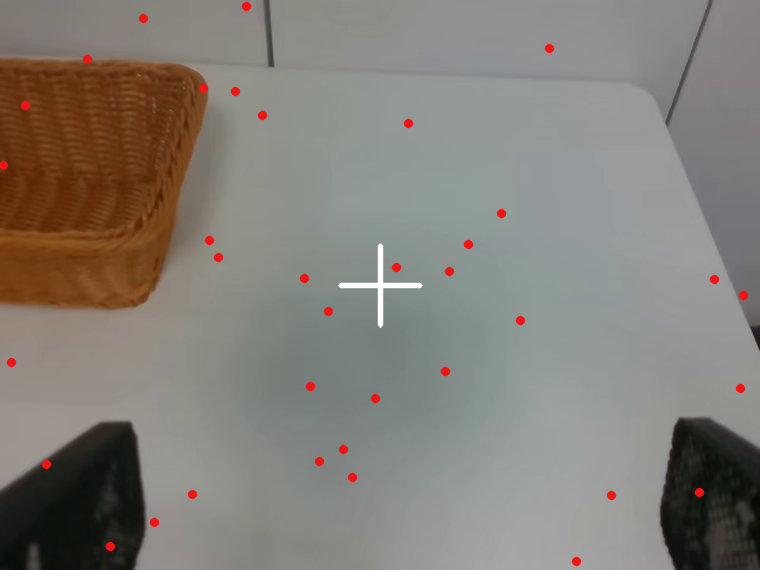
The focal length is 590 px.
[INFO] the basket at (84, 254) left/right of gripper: left
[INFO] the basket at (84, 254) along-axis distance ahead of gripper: 10.9 inches
